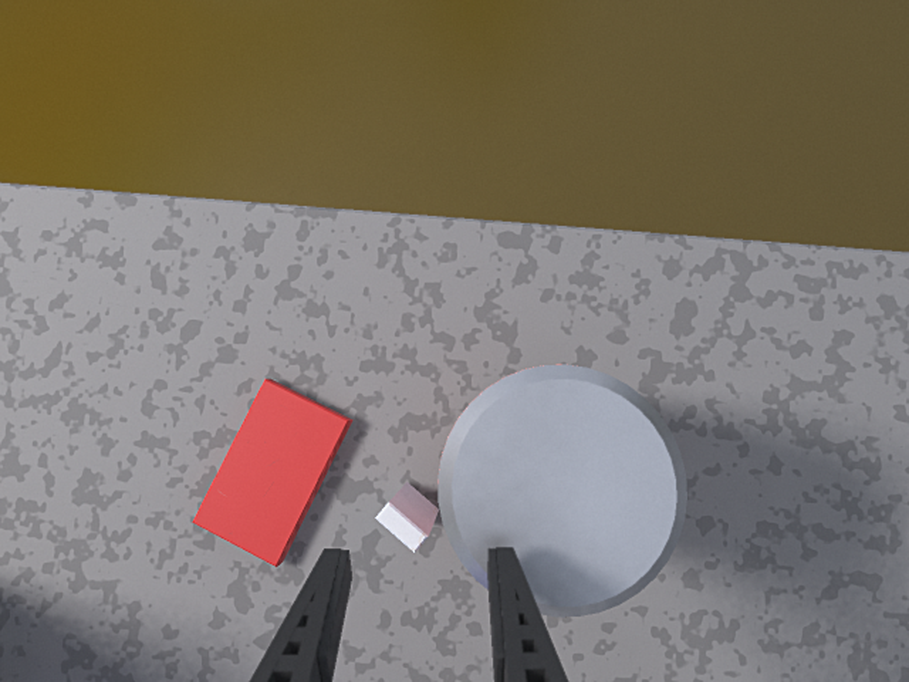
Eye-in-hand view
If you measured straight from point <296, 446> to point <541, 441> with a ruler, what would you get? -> about 0.152 m
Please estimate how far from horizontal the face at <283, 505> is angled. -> about 0°
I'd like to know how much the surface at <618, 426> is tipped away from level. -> about 0°
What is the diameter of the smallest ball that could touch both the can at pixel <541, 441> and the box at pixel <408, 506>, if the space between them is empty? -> about 0.017 m
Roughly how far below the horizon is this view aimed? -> about 84°
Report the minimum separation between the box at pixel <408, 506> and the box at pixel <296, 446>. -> about 0.034 m
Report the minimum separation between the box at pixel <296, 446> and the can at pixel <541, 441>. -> about 0.050 m
